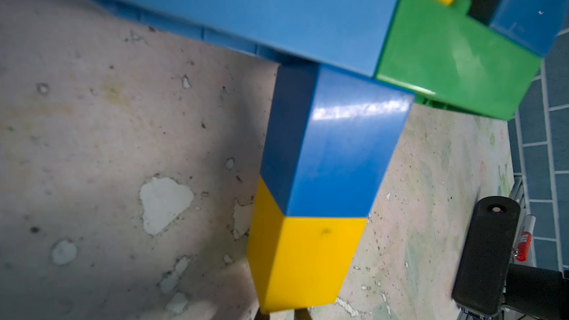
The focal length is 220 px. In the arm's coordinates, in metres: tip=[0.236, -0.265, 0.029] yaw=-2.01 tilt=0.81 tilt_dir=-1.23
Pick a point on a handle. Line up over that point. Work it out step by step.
Handle: at (332, 155)
Spot straight below the gripper: (262, 295)
Error right in the image ≈ -0.009 m, ignoring height (the point only appears right of the landing spot because of the viewpoint)
Error up in the image ≈ 0.055 m
Image right, in the arm's axes = (cos(yaw), sin(yaw)) = (cos(-2.01), sin(-2.01)) = (-0.425, -0.905)
Image up, in the arm's axes = (-sin(yaw), cos(yaw)) = (0.905, -0.425)
Move = error right × image right + error up × image up = -0.009 × (-0.425, -0.905) + 0.055 × (0.905, -0.425) = (0.054, -0.015) m
Goal = tip + move = (0.236, -0.265) + (0.054, -0.015) = (0.290, -0.280) m
Distance to move = √(0.054² + (-0.015)²) = 0.056 m
Lined up to begin with (within 0.02 m)? 0.056 ≥ 0.02, so no
